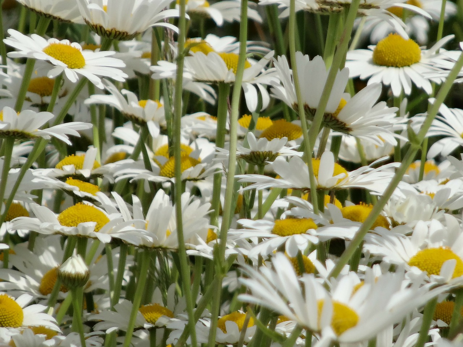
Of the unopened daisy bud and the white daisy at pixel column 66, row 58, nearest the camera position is the unopened daisy bud.
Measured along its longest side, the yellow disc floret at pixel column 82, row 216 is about 0.020 m.
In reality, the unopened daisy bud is 0.012 m wide.
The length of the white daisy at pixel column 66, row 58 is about 0.056 m.
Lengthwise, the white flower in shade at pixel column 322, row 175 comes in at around 0.060 m.
